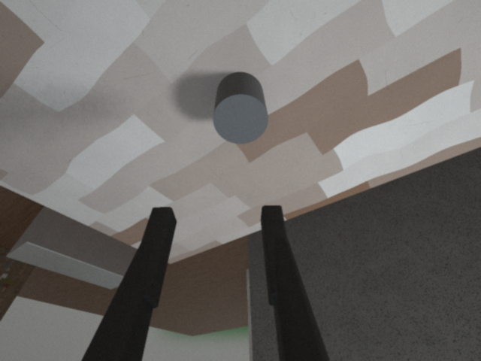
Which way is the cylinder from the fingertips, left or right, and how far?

1.2 cm to the right

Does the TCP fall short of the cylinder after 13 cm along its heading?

no

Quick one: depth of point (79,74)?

18.5 cm

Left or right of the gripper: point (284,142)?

right

